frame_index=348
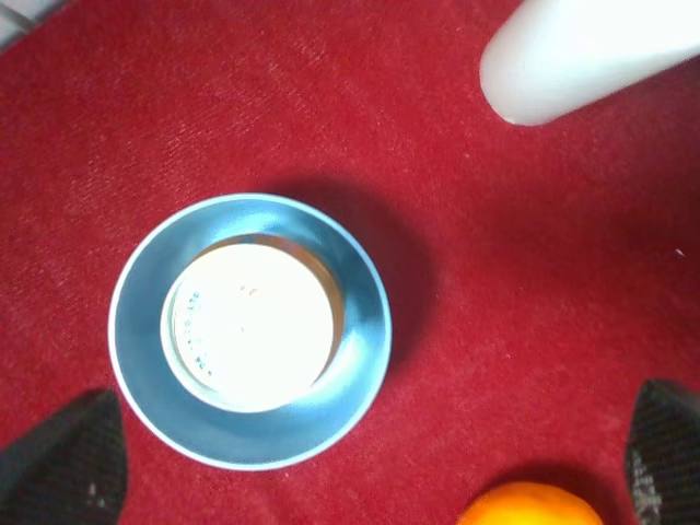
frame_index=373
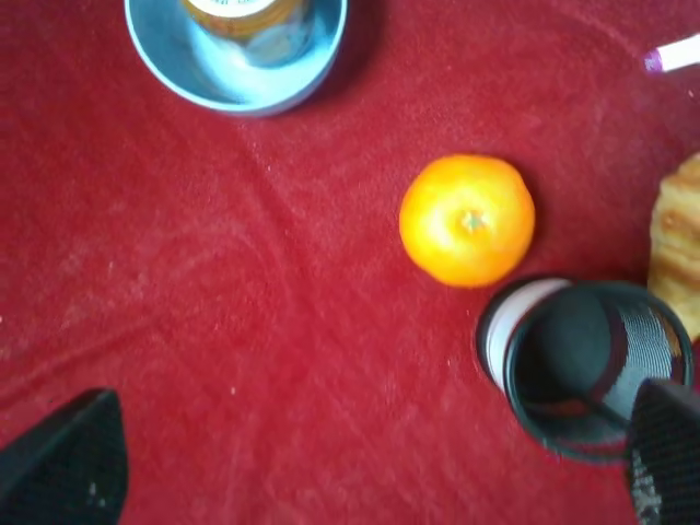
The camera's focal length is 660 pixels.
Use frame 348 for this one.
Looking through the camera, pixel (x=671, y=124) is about 12.5 inches away.
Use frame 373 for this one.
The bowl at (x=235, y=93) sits 15.4 inches from the camera.
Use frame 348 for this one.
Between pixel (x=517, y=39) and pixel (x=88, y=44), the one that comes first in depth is pixel (x=517, y=39).
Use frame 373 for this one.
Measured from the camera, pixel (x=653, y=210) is 15.8 inches away.
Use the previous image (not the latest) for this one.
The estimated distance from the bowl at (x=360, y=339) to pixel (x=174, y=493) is 5.0 inches.
